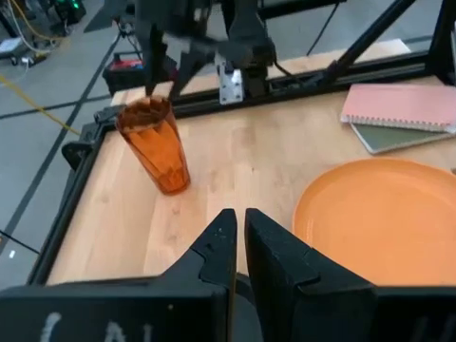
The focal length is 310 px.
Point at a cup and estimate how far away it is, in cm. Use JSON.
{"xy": [146, 126], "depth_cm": 49.0}
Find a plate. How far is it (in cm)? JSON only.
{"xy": [393, 217], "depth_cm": 44.2}
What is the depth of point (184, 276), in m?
0.062
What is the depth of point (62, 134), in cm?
262.3
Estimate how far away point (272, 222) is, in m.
0.090
